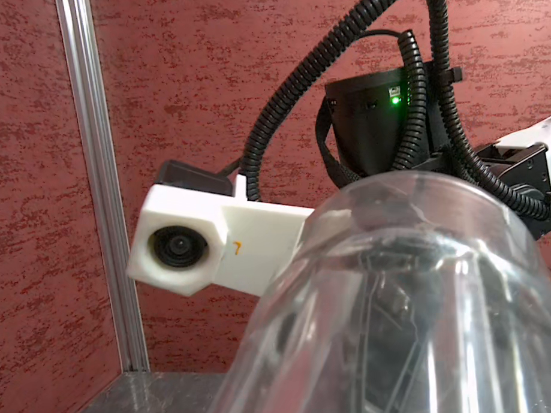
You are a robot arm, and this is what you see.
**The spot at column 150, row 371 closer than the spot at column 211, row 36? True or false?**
false

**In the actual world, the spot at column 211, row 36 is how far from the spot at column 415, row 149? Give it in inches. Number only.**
24.1

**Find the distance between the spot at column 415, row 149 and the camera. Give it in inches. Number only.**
8.4

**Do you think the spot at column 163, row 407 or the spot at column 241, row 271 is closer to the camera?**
spot at column 241, row 271

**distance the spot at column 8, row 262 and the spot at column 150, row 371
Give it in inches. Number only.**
13.7

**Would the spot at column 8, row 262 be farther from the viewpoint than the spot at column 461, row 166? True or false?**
true

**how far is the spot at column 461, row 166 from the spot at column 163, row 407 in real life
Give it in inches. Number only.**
25.3

